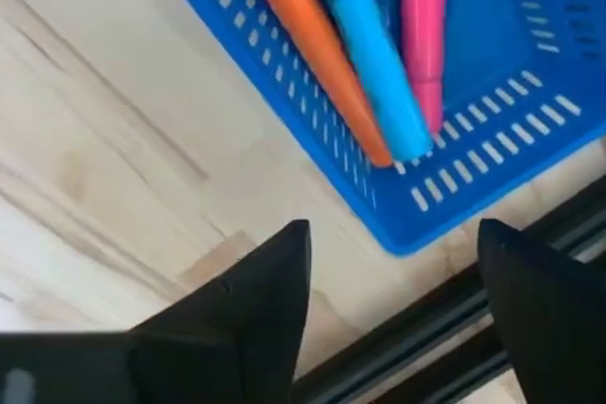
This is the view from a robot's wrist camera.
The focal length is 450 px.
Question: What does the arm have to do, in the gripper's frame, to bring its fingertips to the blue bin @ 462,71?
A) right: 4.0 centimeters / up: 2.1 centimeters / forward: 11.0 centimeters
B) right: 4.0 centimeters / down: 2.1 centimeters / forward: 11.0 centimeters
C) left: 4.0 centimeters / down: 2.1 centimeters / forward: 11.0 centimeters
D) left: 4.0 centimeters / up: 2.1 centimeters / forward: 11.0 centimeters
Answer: A

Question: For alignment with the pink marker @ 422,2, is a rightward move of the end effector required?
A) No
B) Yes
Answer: B

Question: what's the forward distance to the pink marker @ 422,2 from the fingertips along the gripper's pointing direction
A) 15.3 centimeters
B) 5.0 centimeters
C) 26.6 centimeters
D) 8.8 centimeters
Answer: D

